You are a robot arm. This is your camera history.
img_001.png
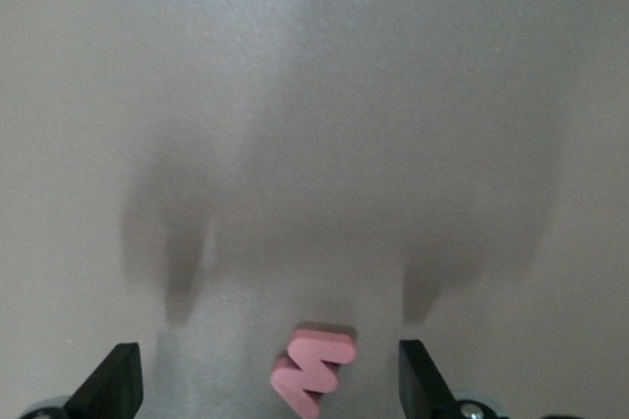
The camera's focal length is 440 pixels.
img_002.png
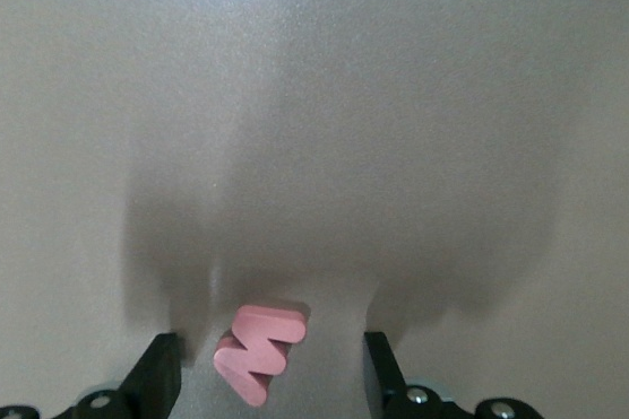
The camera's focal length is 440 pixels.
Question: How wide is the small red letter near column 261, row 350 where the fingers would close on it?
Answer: In reality, the small red letter near column 261, row 350 is 2.3 cm wide.

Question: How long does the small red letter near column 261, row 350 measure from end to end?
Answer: End to end, the small red letter near column 261, row 350 spans about 3.5 cm.

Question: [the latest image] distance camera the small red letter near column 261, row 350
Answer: The depth of the small red letter near column 261, row 350 is 15.2 cm.

